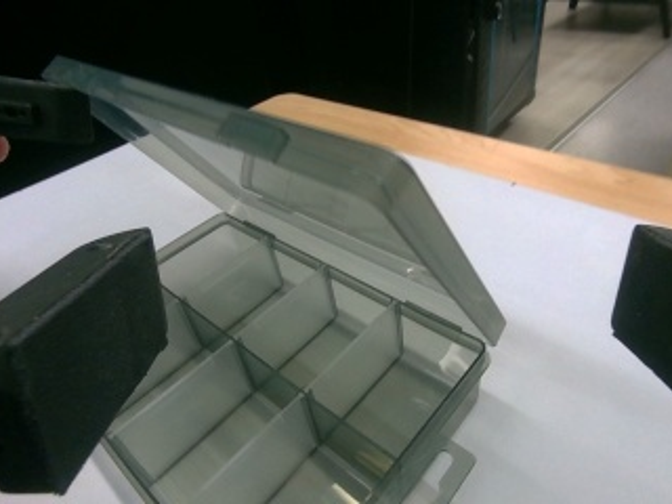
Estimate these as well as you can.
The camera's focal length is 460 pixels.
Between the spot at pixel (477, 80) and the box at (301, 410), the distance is 149 cm.
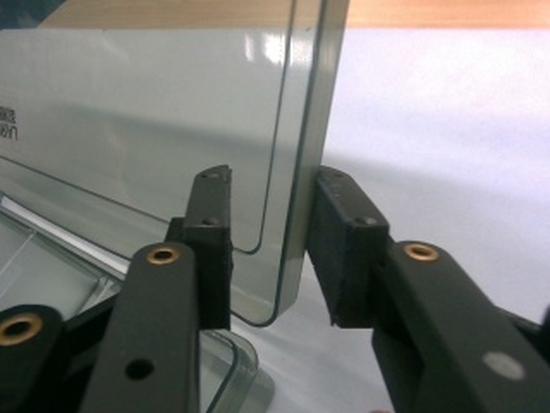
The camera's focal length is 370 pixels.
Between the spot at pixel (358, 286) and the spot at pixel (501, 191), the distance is 9 cm.
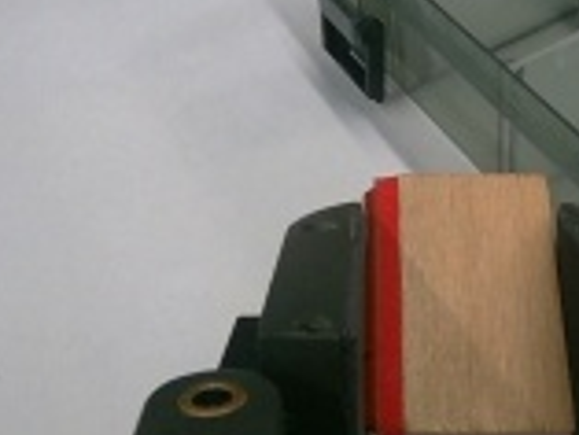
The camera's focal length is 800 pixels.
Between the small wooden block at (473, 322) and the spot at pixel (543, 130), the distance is 7 cm.
